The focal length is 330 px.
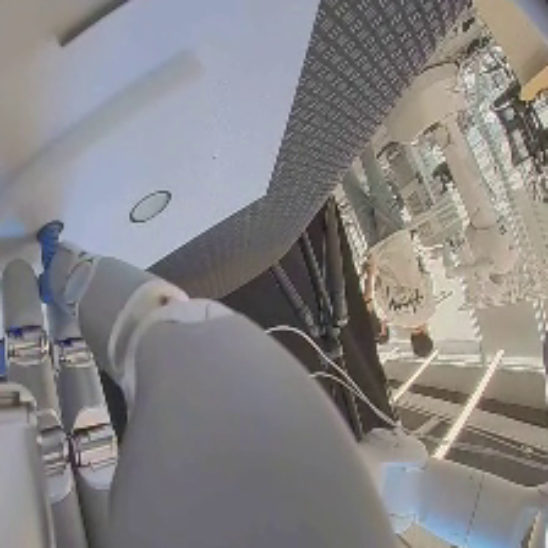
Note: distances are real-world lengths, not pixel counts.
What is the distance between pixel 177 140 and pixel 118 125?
3.6 cm

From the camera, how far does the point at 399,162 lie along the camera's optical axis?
3.229m

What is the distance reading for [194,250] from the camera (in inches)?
11.34

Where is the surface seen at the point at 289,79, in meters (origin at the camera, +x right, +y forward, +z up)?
(0.011, 0.148, 0.070)

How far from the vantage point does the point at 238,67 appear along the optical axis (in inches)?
4.67

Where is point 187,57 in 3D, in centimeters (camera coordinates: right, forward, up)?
(-2.3, 9.7, 5.5)

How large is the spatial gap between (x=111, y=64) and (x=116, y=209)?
0.069 meters

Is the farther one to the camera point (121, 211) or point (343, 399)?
point (343, 399)

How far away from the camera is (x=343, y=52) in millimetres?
156

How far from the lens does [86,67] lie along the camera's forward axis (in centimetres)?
6.9

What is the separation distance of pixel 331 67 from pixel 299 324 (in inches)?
24.33

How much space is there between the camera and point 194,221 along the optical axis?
0.225 m

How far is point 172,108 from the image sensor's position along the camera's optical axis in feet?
0.368

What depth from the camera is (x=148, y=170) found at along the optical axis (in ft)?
0.428

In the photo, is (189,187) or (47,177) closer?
(47,177)

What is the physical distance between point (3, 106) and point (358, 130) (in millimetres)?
237

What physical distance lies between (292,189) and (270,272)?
460 mm

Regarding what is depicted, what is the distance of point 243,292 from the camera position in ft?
2.347

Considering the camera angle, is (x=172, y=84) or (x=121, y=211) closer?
(x=172, y=84)

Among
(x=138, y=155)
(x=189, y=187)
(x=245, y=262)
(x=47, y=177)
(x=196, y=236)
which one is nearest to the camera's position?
(x=47, y=177)

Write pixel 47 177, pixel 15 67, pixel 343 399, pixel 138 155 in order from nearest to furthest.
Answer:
1. pixel 15 67
2. pixel 47 177
3. pixel 138 155
4. pixel 343 399

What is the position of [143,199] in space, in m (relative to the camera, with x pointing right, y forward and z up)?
(-0.058, 0.145, 0.029)

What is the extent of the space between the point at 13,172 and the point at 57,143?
0.049ft
